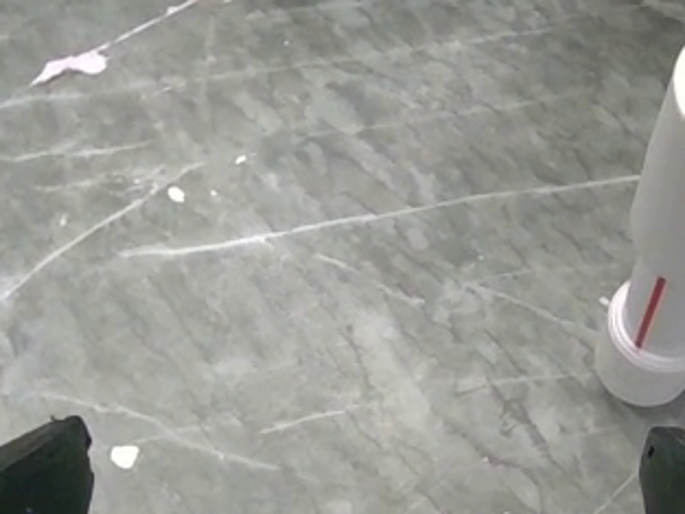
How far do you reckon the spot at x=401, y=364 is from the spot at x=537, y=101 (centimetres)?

12.3 centimeters

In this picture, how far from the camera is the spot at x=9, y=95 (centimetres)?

41.9 centimeters

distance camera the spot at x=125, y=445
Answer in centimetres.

34.3 centimeters

